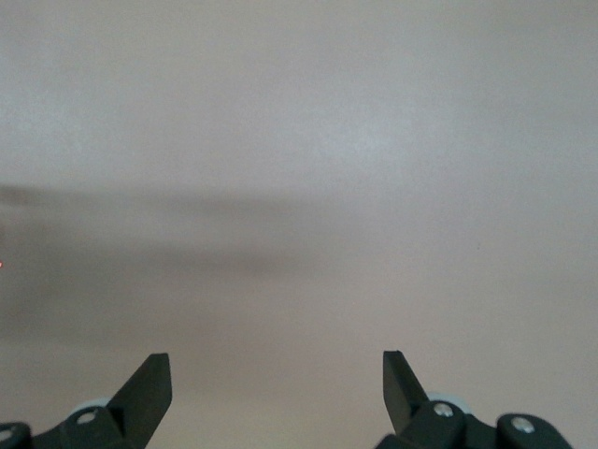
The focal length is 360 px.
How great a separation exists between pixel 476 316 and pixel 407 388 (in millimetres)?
537

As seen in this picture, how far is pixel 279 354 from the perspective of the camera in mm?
598

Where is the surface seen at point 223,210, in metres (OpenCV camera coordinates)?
(-0.121, -0.023, 0.563)

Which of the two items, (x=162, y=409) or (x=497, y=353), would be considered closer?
(x=162, y=409)

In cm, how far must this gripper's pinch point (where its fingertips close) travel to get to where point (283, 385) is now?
49.0

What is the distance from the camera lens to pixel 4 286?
58.5cm

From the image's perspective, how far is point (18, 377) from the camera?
60.9 cm

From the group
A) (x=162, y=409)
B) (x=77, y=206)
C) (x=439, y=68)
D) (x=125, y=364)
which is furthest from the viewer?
(x=125, y=364)

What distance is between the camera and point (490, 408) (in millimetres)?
609

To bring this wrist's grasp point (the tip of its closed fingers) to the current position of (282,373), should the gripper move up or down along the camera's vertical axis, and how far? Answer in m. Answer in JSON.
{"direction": "down", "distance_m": 0.187}

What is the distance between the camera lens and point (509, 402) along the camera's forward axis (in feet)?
1.993

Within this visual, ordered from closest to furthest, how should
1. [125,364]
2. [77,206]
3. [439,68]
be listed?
[439,68] < [77,206] < [125,364]

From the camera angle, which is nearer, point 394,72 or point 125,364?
point 394,72

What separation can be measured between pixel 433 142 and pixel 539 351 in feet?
1.278

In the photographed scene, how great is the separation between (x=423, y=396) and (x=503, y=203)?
1.727 ft

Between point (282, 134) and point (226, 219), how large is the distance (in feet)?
0.514

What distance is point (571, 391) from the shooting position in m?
0.603

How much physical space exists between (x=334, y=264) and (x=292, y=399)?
246mm

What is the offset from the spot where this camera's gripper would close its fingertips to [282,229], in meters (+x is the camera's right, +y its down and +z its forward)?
(-0.018, -0.054, 0.403)

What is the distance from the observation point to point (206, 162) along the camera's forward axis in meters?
0.552

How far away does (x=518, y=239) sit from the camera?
1.853ft

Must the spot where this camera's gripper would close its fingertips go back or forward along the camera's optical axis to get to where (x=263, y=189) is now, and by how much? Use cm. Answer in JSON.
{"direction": "forward", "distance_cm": 39.3}

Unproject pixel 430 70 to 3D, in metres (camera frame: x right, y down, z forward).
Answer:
(0.189, -0.228, 0.527)

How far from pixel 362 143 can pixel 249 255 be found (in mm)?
245

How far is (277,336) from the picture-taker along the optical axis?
593mm

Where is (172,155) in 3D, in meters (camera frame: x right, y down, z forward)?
(-0.197, -0.107, 0.551)
